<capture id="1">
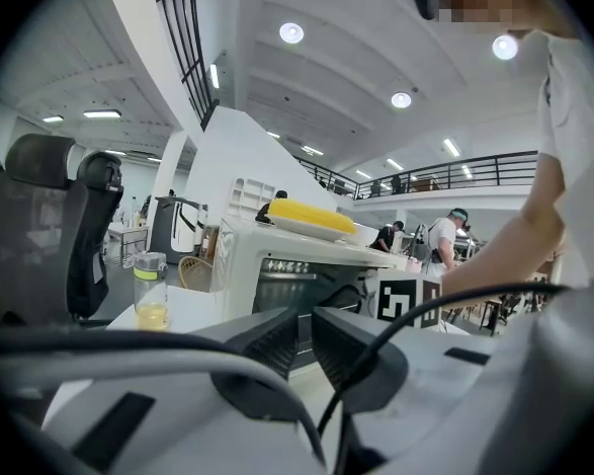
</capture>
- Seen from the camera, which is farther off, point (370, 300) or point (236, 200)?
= point (236, 200)
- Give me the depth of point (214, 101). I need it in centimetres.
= 284
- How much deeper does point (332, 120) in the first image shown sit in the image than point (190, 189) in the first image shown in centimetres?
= 163
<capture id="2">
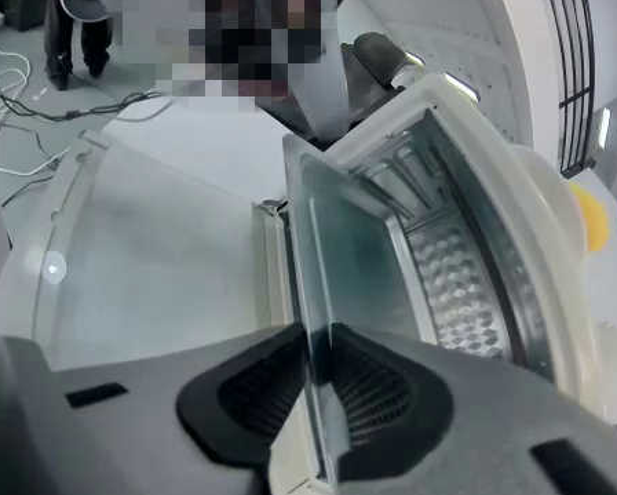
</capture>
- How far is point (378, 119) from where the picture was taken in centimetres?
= 17
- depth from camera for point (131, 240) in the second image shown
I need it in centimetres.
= 15
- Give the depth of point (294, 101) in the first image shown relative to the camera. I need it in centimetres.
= 412
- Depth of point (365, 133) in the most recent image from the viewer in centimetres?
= 18
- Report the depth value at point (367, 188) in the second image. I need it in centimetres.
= 22
